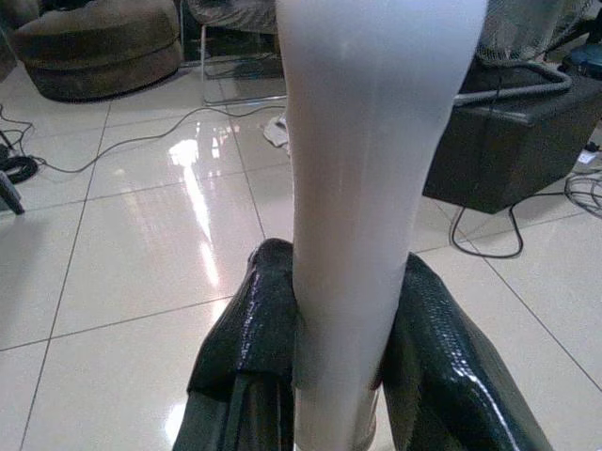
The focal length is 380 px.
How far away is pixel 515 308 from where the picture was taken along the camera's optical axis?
846mm

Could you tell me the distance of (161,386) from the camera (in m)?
0.749

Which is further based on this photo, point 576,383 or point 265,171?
point 265,171

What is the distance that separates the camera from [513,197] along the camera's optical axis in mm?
1061

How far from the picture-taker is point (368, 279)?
0.061 meters

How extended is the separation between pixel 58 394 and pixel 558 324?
3.380ft

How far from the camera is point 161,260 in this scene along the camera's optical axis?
98.3 centimetres

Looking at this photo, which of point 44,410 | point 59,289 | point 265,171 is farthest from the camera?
point 265,171

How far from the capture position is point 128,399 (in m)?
0.731

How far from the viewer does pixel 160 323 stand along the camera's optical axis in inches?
33.47

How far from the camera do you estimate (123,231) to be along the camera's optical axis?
1061mm

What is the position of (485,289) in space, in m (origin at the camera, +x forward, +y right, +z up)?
(0.885, 0.425, -0.143)

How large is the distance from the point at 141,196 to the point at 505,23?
1071 millimetres

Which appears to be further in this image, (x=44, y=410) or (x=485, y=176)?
(x=485, y=176)

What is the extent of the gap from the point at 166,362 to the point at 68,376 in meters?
0.192

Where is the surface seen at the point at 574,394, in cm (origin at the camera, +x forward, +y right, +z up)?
(71.6, 51.1, -31.1)

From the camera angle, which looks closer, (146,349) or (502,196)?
(146,349)

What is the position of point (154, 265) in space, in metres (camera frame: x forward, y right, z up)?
(0.970, -0.372, -0.094)

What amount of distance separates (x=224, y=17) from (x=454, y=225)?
111.0cm

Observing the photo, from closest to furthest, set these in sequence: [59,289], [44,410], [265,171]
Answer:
[44,410] < [59,289] < [265,171]

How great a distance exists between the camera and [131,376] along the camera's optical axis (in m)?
0.766

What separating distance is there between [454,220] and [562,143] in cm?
36.0

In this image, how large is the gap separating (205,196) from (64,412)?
2.125 feet
